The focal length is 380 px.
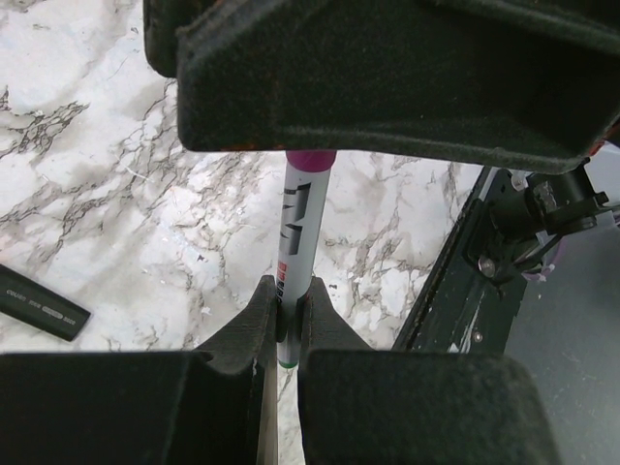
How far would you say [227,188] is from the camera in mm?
375

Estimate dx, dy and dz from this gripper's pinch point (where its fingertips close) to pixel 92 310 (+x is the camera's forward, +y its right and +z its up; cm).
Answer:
(14.2, -16.4, -3.8)

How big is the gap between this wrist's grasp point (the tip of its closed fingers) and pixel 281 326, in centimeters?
3.3

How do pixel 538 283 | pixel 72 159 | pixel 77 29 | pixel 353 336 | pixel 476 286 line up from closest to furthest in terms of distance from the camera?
pixel 353 336
pixel 72 159
pixel 77 29
pixel 476 286
pixel 538 283

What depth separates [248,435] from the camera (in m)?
0.063

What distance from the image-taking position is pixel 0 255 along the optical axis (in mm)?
274

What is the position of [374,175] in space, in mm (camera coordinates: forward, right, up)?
(473, 76, 76)

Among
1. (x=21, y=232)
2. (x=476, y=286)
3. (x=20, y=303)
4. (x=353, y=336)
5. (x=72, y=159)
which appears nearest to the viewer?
(x=353, y=336)

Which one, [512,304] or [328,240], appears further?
[512,304]

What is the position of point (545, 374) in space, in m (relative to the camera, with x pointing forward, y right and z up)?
(0.503, 0.312, -0.184)

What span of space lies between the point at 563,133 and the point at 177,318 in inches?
11.99

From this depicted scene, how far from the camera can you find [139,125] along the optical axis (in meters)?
0.353

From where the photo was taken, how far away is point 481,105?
7.4 centimetres

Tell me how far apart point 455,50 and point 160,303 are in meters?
0.306

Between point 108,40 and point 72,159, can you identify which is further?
point 108,40

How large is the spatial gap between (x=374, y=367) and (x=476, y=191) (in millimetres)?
581

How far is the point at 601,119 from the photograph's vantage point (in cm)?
7.3

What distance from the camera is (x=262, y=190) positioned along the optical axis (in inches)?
15.43

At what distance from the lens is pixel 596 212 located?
411mm

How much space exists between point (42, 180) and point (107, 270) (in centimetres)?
8.9

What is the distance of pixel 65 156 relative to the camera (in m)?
0.315

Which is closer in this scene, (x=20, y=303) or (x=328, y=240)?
(x=20, y=303)

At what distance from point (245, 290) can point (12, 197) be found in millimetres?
197

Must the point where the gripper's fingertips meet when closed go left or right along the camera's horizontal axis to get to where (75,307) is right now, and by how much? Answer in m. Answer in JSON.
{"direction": "left", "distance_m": 0.169}

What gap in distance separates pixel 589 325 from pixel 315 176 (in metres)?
0.673

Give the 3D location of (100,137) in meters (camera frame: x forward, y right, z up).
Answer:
(0.333, -0.188, 0.089)

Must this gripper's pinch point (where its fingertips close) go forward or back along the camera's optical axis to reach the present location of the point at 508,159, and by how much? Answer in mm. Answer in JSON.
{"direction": "back", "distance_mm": 73}
